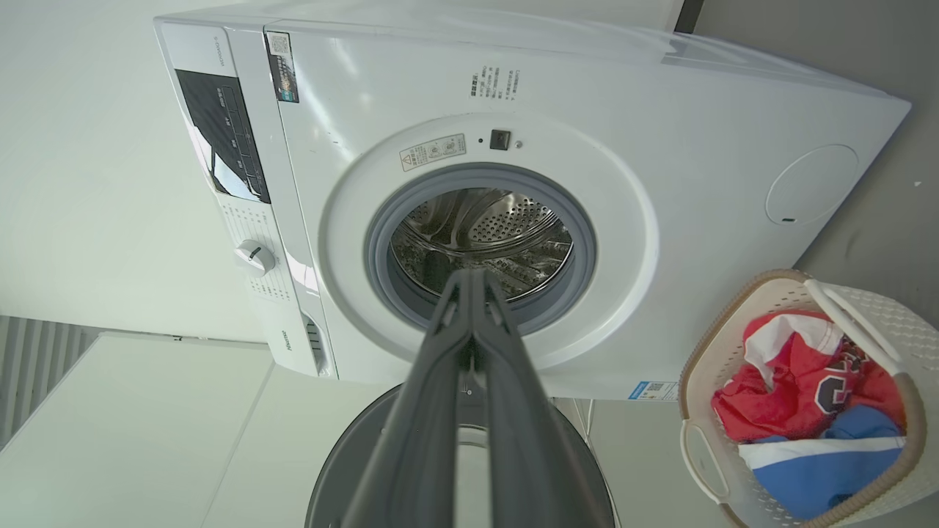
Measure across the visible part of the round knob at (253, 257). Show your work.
True span ≈ 5.2 cm
Endpoints: (240, 244), (267, 271)
Span in the image = √((267 - 240)² + (271 - 244)²) = 38 px
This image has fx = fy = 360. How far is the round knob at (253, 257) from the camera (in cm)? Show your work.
Depth = focal length × true span / span in the image = 360 × 5.2 / 38 = 49.3 cm
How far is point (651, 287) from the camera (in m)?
0.532
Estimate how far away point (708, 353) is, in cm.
52.8
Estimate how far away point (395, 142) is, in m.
0.421
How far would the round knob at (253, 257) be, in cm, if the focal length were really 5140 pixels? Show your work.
Depth = focal length × true span / span in the image = 5140 × 5.2 / 38 = 703.4 cm
